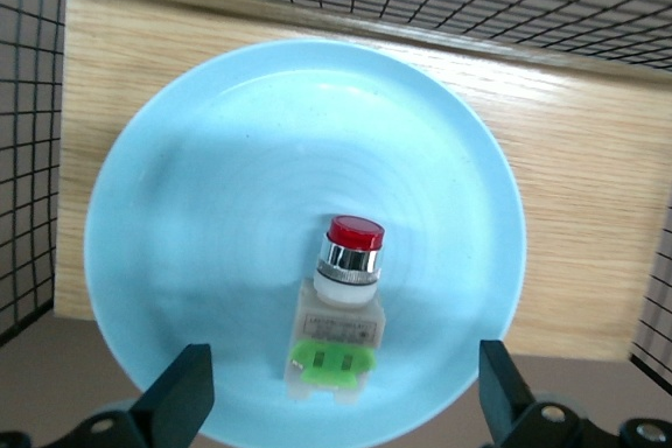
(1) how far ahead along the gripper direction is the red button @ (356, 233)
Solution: That'd be 2.5 cm.
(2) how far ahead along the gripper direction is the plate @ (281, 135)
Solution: That'd be 3.9 cm.
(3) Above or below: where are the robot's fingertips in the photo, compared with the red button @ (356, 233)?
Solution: In the photo, the robot's fingertips are below the red button @ (356, 233).
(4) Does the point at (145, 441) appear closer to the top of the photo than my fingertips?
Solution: No.
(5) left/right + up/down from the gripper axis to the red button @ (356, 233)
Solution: You'd move 0.2 cm right and 3.9 cm up.
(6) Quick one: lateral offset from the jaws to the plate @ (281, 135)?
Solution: It's 3.1 cm left.
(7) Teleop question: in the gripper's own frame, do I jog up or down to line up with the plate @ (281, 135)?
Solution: Move the gripper up.
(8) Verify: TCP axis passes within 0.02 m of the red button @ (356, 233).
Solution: no
